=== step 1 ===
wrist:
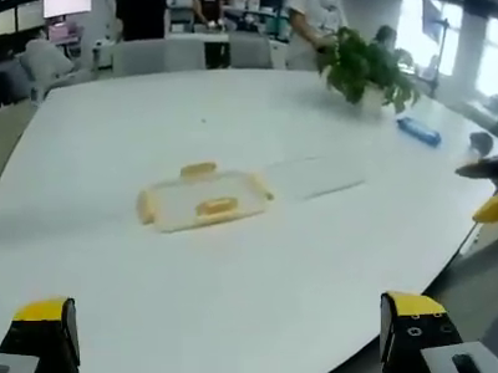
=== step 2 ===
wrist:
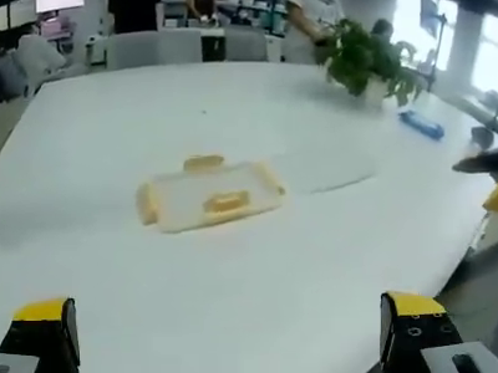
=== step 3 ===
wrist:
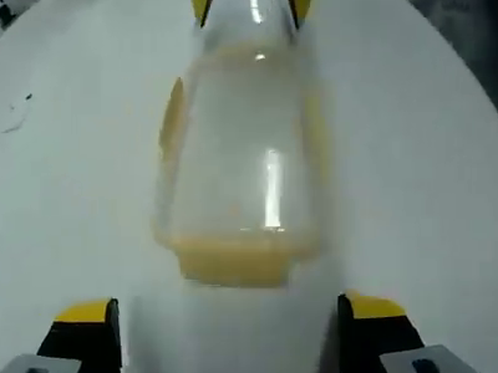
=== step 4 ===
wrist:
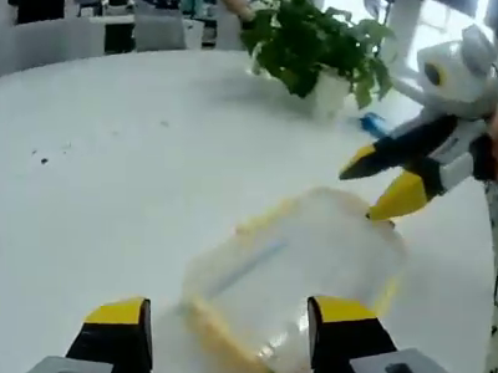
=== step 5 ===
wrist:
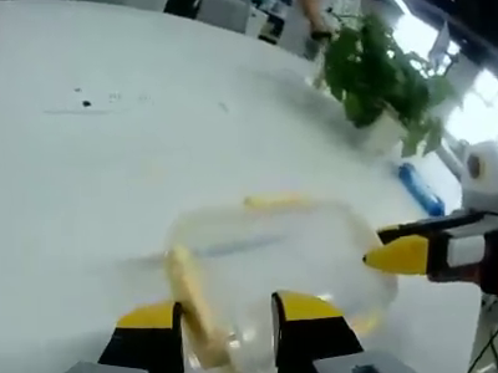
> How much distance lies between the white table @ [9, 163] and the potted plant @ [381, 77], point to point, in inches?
about 23.5 inches
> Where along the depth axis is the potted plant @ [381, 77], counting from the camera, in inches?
about 17.8 inches
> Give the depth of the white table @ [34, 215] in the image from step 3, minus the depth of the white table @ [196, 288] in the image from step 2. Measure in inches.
-3.3 inches
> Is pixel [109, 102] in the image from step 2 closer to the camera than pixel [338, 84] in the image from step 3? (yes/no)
no
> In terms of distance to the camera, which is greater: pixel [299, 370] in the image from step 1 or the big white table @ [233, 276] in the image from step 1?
the big white table @ [233, 276] in the image from step 1
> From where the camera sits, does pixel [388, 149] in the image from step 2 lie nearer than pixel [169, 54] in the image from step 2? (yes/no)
yes
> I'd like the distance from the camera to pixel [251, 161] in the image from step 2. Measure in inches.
about 18.0 inches
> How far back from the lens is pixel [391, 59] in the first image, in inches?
about 27.8 inches
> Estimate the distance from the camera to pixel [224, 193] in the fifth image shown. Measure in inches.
about 10.7 inches
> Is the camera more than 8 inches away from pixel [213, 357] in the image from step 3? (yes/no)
no
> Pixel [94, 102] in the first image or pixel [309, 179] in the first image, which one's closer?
pixel [309, 179] in the first image
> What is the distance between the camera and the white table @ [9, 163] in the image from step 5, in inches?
about 6.3 inches
